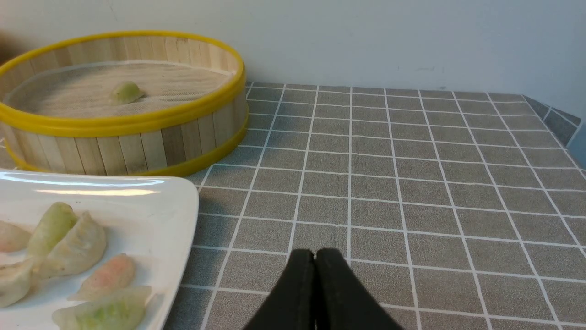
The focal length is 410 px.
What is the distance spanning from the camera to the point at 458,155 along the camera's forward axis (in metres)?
0.447

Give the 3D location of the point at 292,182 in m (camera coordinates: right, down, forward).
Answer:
(0.000, 0.013, 0.398)

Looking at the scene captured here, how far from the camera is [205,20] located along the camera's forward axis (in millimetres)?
551

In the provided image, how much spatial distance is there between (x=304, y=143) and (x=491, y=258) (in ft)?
0.719

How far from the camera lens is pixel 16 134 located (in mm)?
365

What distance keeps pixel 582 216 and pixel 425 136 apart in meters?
0.171

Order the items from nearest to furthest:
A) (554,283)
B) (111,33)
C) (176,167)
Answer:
1. (554,283)
2. (176,167)
3. (111,33)

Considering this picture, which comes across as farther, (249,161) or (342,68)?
(342,68)

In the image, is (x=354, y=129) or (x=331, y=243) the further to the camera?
(x=354, y=129)

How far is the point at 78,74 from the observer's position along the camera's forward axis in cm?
51.1

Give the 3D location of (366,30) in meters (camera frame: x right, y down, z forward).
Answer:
(0.096, -0.179, 0.540)

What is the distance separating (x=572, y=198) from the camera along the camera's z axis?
1.280ft

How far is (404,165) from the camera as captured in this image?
0.428 metres

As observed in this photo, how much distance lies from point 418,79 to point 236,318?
1.407 ft

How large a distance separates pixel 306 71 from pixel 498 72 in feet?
0.850

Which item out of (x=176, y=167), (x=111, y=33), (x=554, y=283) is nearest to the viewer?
(x=554, y=283)

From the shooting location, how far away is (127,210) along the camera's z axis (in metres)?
0.351

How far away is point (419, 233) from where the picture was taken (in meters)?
0.345

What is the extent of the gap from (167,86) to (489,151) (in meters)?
0.380

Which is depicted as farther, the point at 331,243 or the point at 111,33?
the point at 111,33

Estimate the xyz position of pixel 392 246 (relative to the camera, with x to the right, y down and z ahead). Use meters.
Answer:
(0.079, 0.062, 0.331)

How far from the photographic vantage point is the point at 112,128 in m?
0.352

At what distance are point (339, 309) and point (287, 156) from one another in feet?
1.196
